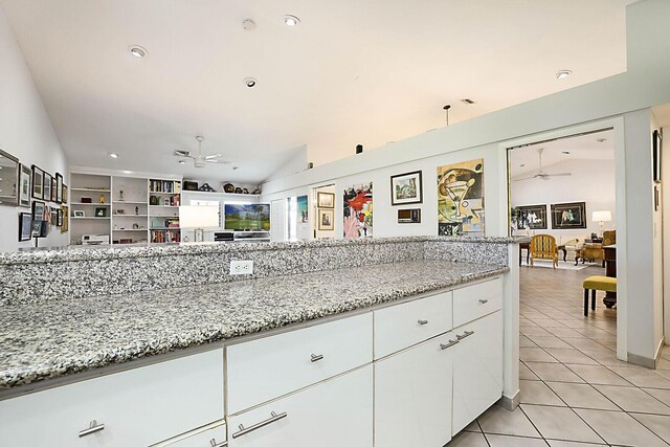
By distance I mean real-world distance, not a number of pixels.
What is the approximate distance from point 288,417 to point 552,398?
2.04 meters

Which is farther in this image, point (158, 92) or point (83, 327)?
point (158, 92)

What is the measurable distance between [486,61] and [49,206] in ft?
18.2

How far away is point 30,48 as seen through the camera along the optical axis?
306 cm

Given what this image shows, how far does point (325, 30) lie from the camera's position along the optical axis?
3.12 meters

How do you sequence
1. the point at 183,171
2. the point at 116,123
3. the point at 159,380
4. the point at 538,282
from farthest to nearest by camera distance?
the point at 183,171 > the point at 538,282 > the point at 116,123 > the point at 159,380

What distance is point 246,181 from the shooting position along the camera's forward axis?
339 inches

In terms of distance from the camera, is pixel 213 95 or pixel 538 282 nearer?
pixel 213 95

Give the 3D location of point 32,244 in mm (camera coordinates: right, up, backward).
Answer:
(-3097, -215, -3172)

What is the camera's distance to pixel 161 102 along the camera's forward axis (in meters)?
4.24

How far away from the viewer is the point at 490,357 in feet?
5.65

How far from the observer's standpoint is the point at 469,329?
156 cm

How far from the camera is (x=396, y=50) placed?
11.0 ft

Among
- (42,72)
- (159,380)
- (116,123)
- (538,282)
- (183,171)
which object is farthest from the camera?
(183,171)

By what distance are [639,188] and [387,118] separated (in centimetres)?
357

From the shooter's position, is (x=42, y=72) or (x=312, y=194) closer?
(x=42, y=72)

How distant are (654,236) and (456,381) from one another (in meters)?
2.31

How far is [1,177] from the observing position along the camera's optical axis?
2.28 m

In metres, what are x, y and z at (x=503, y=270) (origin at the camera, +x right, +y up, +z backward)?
(0.97, -0.27, -1.79)

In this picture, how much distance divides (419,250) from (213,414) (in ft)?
5.96

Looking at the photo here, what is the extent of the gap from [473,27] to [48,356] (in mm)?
3561

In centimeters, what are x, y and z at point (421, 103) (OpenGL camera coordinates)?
(132, 183, -471)

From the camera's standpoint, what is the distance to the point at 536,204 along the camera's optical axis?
9.57 metres
